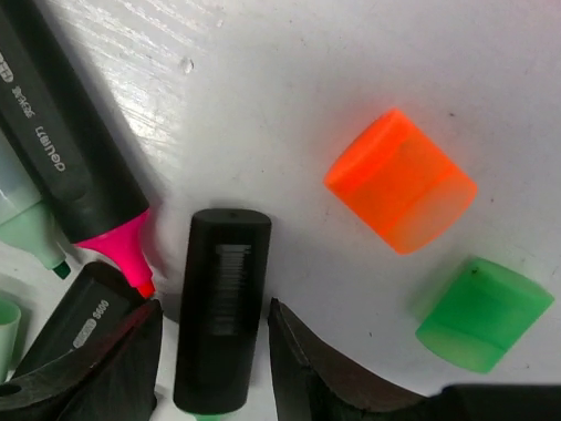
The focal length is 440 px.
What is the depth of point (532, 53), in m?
0.105
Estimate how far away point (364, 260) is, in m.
0.137
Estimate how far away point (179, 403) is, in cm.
15.0
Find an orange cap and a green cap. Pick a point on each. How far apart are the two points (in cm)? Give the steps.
Orange cap: pixel (393, 177), depth ≈ 11.2 cm
Green cap: pixel (491, 305), depth ≈ 12.8 cm
Offset across the image ≈ 5.0 cm
Depth offset = 12.8 - 11.2 = 1.6 cm
Straight-line distance = sqrt(offset across the image^2 + depth offset^2) = sqrt(5.0^2 + 1.6^2) = 5.2 cm
